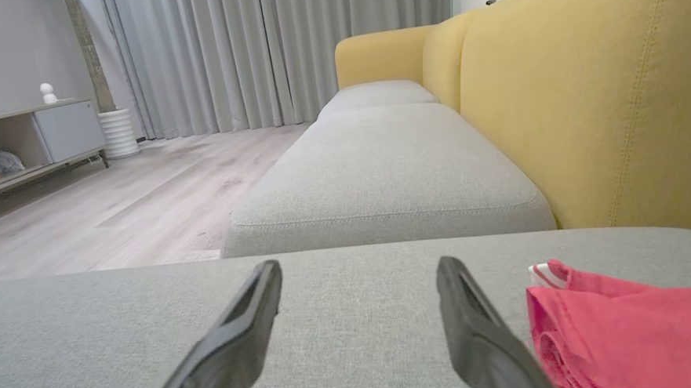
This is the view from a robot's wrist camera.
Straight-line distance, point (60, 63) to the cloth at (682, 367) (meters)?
It's about 3.724 m.
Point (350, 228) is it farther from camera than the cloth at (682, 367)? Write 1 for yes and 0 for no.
1
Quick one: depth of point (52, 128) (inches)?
It's about 94.9 in away.
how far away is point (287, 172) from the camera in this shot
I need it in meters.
About 0.800 m.
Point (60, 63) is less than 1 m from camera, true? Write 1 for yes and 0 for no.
0
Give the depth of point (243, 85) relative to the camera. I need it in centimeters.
Roughly 365.7 cm from the viewpoint.
